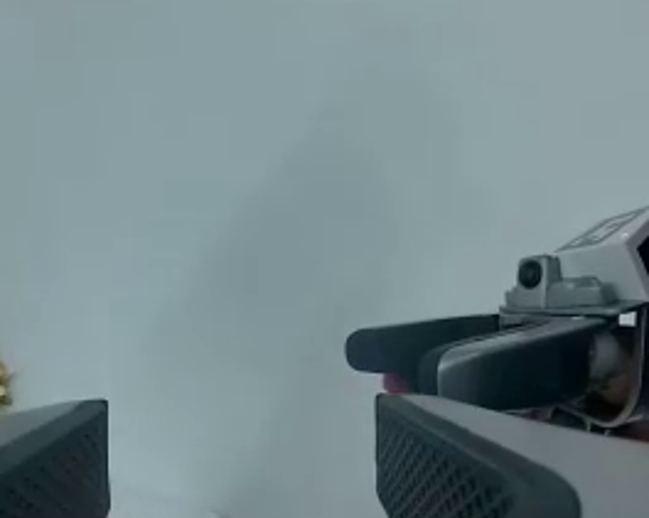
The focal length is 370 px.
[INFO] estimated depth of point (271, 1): 26.2 inches
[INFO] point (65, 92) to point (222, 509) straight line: 37.1 inches
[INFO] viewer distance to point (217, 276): 25.0 inches
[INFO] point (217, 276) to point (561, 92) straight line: 29.1 inches
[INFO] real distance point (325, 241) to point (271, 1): 20.7 inches
